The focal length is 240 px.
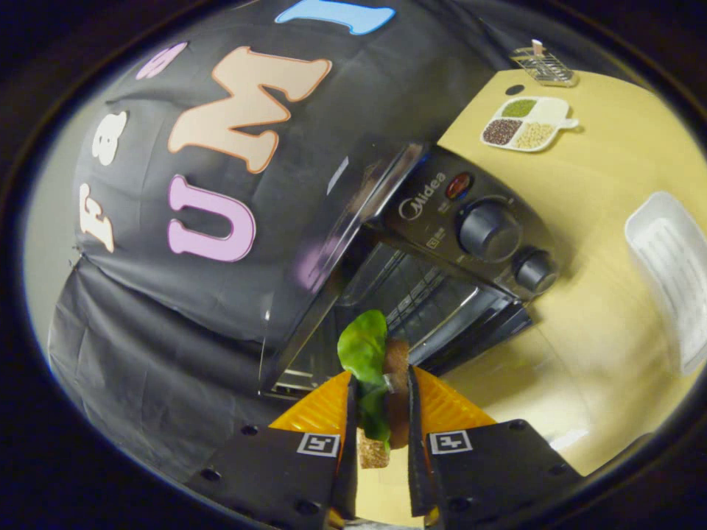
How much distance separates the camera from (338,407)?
0.09 m

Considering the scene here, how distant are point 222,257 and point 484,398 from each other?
774mm

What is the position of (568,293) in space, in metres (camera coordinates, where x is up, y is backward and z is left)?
(-0.029, -0.160, -0.201)

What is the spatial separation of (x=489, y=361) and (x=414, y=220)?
0.21 metres

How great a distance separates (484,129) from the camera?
33.6 centimetres

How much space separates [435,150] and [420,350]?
236 mm

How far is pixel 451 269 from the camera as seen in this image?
153 mm

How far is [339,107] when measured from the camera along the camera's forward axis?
43.5cm

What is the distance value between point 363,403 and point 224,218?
67.0cm

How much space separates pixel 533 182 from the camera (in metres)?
0.23

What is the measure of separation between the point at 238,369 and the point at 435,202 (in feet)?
3.03

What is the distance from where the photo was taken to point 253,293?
0.80 m

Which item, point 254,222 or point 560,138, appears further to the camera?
point 254,222

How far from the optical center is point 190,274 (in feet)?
2.35

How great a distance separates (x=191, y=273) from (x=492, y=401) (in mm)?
905

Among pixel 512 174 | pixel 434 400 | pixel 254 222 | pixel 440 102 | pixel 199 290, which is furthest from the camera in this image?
pixel 199 290

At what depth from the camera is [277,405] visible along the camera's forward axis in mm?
694

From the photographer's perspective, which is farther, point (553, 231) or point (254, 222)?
point (254, 222)

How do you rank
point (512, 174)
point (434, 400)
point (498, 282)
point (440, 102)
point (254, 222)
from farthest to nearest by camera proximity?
point (254, 222) → point (440, 102) → point (512, 174) → point (498, 282) → point (434, 400)

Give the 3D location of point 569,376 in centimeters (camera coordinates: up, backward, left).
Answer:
(-11.6, -12.8, -19.2)

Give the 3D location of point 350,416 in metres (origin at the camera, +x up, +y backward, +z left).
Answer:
(-0.071, -0.081, 0.004)

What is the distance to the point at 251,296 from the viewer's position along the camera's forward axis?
809mm

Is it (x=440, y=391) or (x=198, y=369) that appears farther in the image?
(x=198, y=369)
